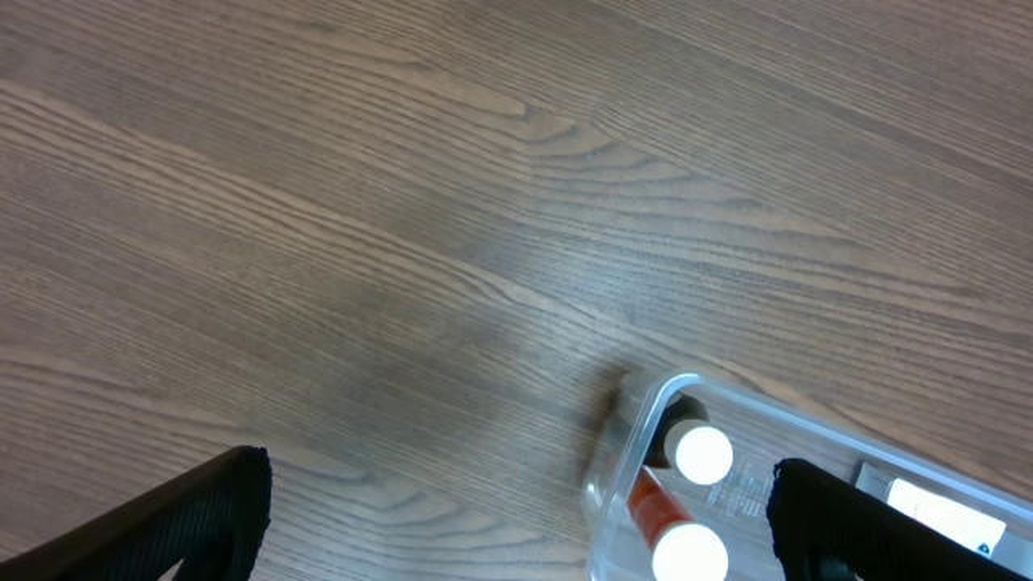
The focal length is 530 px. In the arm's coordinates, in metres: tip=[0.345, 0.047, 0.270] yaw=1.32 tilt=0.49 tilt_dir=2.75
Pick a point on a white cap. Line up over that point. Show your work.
White cap: at (690, 554)
Going straight down, the gripper lands at: (487, 352)
Offset right in the picture ≈ 0.091 m
Offset up in the picture ≈ -0.080 m
Picture right, in the arm's axes = (cos(yaw), sin(yaw)) = (cos(1.32), sin(1.32)) = (0.248, 0.969)
Picture up, in the arm's axes = (-sin(yaw), cos(yaw)) = (-0.969, 0.248)
Move = offset right × picture right + offset up × picture up = 0.091 × (0.248, 0.969) + (-0.080) × (-0.969, 0.248) = (0.100, 0.068) m
Target = tip + move = (0.345, 0.047) + (0.100, 0.068) = (0.445, 0.115) m
Length of the move = √(0.100² + 0.068²) = 0.121 m
Lined up before moving (within 0.02 m)? 0.121 ≥ 0.02, so no
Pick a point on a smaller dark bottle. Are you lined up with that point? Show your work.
Smaller dark bottle: at (690, 446)
Going straight down, the gripper lands at: (487, 352)
Offset right in the picture ≈ 0.100 m
Offset up in the picture ≈ -0.037 m
Picture right, in the arm's axes = (cos(yaw), sin(yaw)) = (cos(1.32), sin(1.32)) = (0.248, 0.969)
Picture up, in the arm's axes = (-sin(yaw), cos(yaw)) = (-0.969, 0.248)
Move = offset right × picture right + offset up × picture up = 0.100 × (0.248, 0.969) + (-0.037) × (-0.969, 0.248) = (0.061, 0.088) m
Target = tip + move = (0.345, 0.047) + (0.061, 0.088) = (0.406, 0.135) m
Length of the move = √(0.061² + 0.088²) = 0.107 m
Lined up (within 0.02 m)? 0.107 ≥ 0.02, so no
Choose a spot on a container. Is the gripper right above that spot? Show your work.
Container: at (772, 433)
Going straight down, the gripper lands at: (487, 352)
Offset right in the picture ≈ 0.210 m
Offset up in the picture ≈ -0.059 m
Picture right, in the arm's axes = (cos(yaw), sin(yaw)) = (cos(1.32), sin(1.32)) = (0.248, 0.969)
Picture up, in the arm's axes = (-sin(yaw), cos(yaw)) = (-0.969, 0.248)
Move = offset right × picture right + offset up × picture up = 0.210 × (0.248, 0.969) + (-0.059) × (-0.969, 0.248) = (0.109, 0.189) m
Target = tip + move = (0.345, 0.047) + (0.109, 0.189) = (0.454, 0.236) m
Length of the move = √(0.109² + 0.189²) = 0.218 m
Lined up (within 0.02 m)? 0.218 ≥ 0.02, so no
